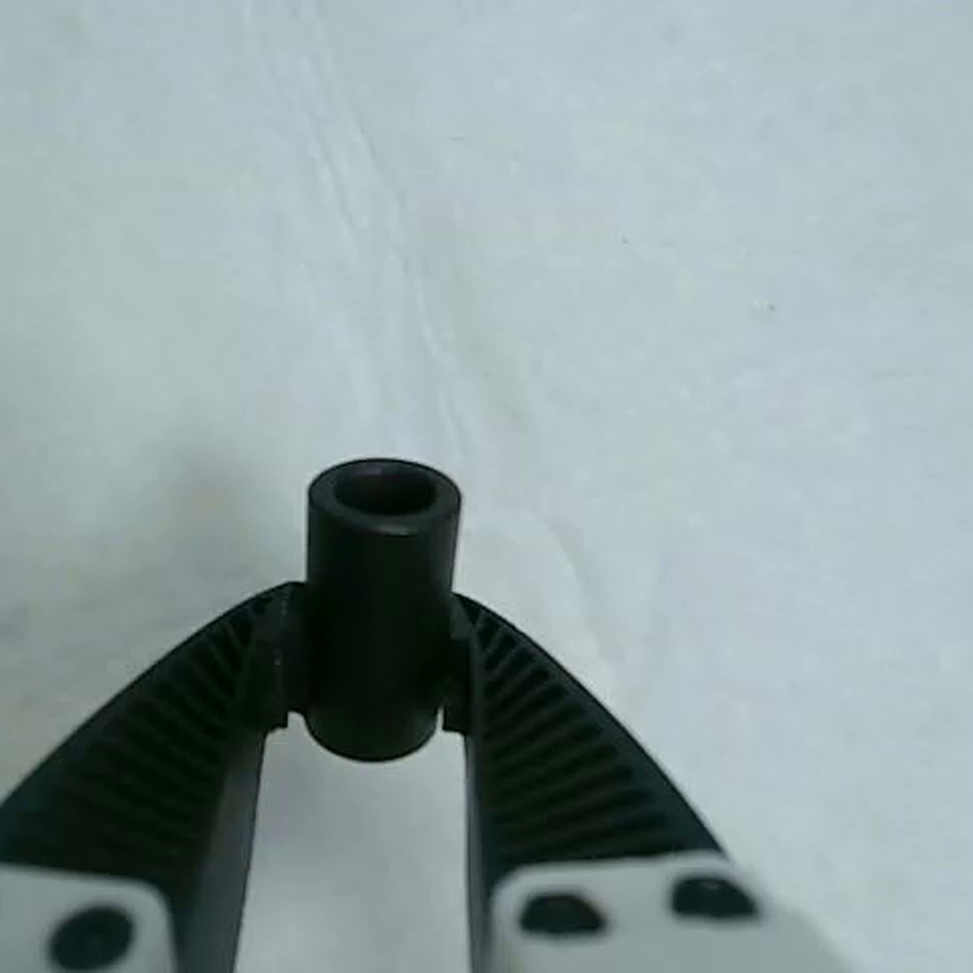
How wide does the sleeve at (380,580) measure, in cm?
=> 2.0 cm or so.
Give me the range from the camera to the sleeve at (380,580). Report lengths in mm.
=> Estimated at 113 mm.
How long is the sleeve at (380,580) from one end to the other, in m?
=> Looks like 0.042 m.
